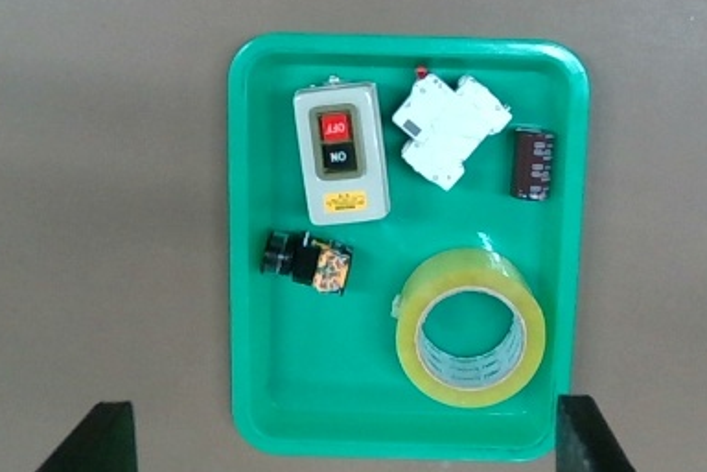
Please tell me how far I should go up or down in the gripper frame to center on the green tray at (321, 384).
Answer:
Down 17.3 centimeters
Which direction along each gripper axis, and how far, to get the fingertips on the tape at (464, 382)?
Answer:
Right 6.3 centimeters, then down 15.3 centimeters, then forward 36.6 centimeters
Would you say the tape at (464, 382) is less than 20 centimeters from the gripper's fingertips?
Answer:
Nope
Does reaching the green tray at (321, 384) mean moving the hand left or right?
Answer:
left
